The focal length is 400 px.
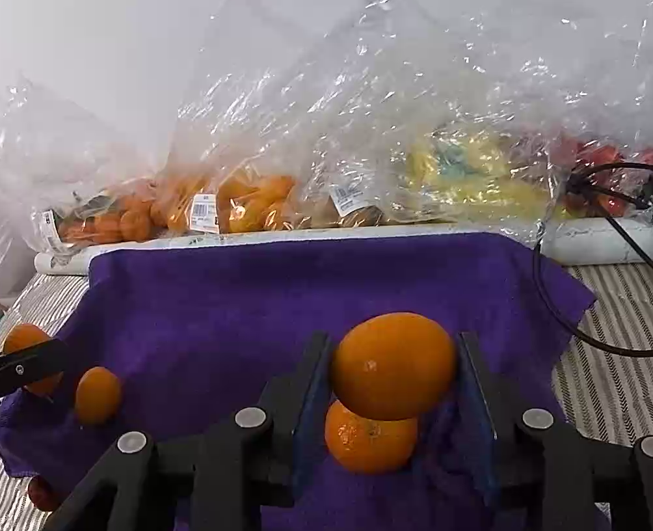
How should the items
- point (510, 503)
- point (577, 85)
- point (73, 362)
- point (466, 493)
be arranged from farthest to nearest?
point (73, 362), point (577, 85), point (466, 493), point (510, 503)

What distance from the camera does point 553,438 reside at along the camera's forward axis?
6.5 cm

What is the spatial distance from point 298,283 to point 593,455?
9.45 inches

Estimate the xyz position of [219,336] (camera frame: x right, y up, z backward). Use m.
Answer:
(-0.077, -0.051, -0.278)

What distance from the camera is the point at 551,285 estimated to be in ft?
0.688

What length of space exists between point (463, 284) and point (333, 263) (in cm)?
9.0

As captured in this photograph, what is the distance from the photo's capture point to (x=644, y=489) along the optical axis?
0.152ft

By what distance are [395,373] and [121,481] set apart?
0.071 meters

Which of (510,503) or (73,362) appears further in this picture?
(73,362)

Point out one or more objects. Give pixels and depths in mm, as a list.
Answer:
- towel (257, 306): 292 mm
- small orange (99, 394): 226 mm

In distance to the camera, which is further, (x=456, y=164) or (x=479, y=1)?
(x=479, y=1)

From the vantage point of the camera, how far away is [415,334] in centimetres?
10.5

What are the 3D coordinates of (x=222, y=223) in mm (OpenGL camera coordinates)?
(-99, 38, -367)

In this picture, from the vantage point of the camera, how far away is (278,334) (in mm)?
266

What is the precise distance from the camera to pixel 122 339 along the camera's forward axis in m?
0.299

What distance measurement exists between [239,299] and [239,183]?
13.5cm

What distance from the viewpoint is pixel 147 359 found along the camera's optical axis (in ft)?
0.906

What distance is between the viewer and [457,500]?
0.480 ft
